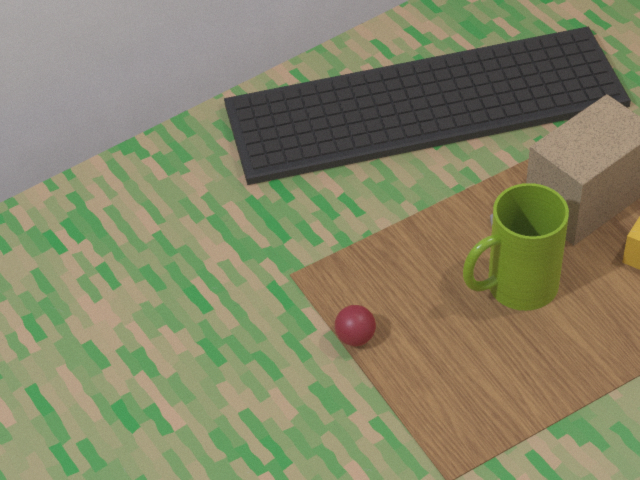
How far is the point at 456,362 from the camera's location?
1300mm

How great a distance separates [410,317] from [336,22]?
558 millimetres

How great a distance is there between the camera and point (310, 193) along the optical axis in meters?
1.455

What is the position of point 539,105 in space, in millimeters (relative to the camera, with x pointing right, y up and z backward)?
(241, 148, -1502)

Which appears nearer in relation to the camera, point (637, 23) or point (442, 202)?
point (442, 202)

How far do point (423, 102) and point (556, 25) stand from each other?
217 millimetres

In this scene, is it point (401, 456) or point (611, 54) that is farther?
point (611, 54)

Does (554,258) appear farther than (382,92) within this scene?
No

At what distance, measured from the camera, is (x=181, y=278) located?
1387mm

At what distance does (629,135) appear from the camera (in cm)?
135.9

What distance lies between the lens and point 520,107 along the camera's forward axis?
4.940ft

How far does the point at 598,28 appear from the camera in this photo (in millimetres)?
1606

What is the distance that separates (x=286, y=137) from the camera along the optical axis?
4.882ft

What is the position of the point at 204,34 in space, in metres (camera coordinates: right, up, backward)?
(-0.138, 0.246, -1.637)

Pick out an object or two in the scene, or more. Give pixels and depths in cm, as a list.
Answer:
- keyboard (419,104): 151.2 cm
- ball (355,325): 129.0 cm

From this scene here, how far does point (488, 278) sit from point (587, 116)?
20.0 centimetres

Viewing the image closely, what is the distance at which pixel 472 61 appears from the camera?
5.098 ft

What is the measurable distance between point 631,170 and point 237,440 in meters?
0.479
